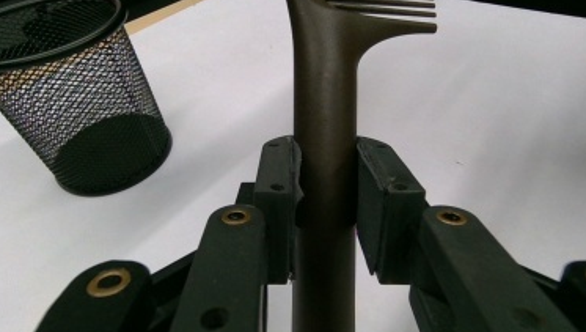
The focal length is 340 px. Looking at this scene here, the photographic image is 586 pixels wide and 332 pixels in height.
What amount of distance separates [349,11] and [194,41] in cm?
33.1

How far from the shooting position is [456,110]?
26.5cm

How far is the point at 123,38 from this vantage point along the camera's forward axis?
197mm

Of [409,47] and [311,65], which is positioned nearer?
[311,65]

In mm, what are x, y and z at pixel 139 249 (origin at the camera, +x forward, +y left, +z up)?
(197, 88, -48)

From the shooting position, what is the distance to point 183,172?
23.9 centimetres

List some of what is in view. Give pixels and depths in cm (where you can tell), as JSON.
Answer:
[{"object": "mesh cup", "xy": [69, 96]}, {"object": "handle", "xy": [325, 136], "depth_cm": 8.6}]

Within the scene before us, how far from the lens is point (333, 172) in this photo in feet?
0.290

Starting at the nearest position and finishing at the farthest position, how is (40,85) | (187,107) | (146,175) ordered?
1. (40,85)
2. (146,175)
3. (187,107)

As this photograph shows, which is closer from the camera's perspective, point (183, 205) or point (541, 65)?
point (183, 205)

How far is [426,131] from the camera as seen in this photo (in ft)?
0.821

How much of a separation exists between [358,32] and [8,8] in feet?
0.765

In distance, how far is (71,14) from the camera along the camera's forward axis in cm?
21.3

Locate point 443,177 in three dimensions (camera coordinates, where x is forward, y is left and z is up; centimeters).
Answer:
(21.9, -9.8, -0.7)

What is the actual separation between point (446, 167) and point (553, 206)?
0.063m

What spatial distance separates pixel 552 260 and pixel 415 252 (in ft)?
0.487

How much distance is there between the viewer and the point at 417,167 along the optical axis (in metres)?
0.226

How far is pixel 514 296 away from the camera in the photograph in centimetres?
5.1
